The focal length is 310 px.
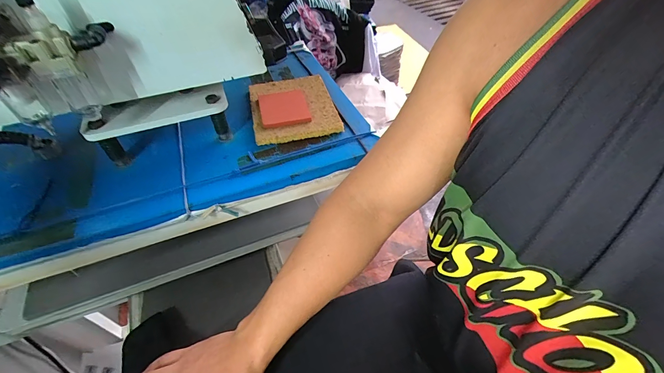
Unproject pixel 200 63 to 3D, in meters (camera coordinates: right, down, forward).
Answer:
(-0.186, -0.173, 0.436)

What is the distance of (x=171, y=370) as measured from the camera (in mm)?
346

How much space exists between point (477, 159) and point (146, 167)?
0.449 meters

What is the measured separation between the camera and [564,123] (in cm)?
17.1

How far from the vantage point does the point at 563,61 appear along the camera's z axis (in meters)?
0.172

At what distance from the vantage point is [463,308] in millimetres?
297

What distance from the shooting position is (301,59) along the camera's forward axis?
67.4 cm

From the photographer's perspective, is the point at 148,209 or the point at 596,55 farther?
the point at 148,209

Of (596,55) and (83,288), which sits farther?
(83,288)

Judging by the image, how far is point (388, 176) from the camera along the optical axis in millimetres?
310

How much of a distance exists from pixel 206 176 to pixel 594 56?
41.8cm

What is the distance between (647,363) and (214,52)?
19.57 inches

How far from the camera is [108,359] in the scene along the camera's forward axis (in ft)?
2.812

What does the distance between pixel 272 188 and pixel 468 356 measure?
0.302 metres

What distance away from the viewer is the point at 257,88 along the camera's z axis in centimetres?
55.5

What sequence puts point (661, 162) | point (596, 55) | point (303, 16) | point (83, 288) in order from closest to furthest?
point (661, 162), point (596, 55), point (83, 288), point (303, 16)

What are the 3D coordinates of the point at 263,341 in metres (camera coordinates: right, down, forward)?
(-0.076, 0.172, 0.341)

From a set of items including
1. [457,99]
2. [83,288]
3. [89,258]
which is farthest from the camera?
[83,288]

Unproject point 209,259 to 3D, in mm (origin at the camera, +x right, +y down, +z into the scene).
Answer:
(-198, 118, 498)

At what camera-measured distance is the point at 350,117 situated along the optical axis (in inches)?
20.16

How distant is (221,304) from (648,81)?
56.1 cm

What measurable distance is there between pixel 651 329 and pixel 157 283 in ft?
1.811

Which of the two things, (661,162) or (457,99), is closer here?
(661,162)
